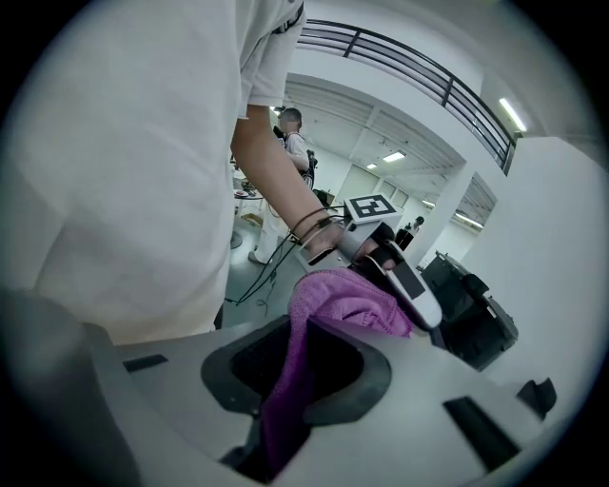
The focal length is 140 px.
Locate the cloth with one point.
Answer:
(347, 303)

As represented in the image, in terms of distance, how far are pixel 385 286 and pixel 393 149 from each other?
4040mm

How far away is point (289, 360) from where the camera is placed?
3.48 inches

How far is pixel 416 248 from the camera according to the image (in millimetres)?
1772

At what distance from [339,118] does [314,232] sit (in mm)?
3570

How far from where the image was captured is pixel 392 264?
0.468 ft

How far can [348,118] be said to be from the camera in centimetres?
222.3

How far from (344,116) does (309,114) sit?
1.061 m

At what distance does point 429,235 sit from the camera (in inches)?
64.68

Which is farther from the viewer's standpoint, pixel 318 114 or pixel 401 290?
pixel 318 114

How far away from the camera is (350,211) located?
18.5 cm

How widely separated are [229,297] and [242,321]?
24.5 centimetres

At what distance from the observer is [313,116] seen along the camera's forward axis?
2.811 metres

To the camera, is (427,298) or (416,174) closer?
(427,298)

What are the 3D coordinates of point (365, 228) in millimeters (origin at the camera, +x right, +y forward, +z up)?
(78, 161, 19)

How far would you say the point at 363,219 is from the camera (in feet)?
0.546

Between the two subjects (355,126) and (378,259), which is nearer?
(378,259)

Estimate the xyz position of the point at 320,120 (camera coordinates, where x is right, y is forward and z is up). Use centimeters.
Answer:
(49.6, 289.8, 312.0)
